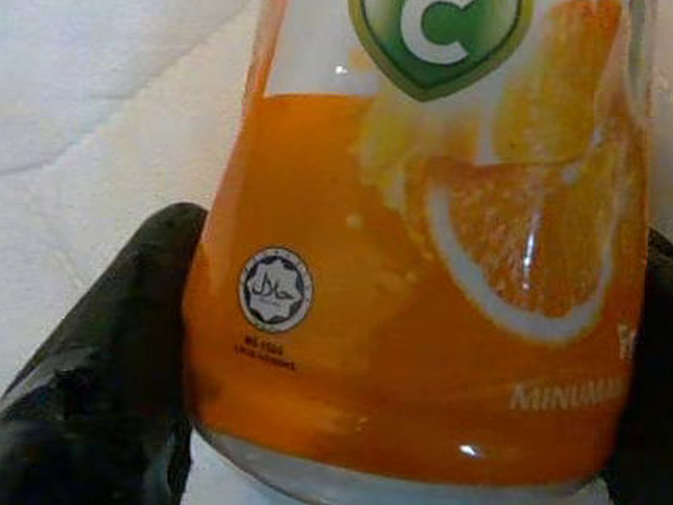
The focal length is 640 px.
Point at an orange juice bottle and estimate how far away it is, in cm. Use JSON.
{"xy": [413, 299], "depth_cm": 6.1}
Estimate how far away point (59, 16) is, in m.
0.12
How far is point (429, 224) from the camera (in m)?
0.06
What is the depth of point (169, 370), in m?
0.07
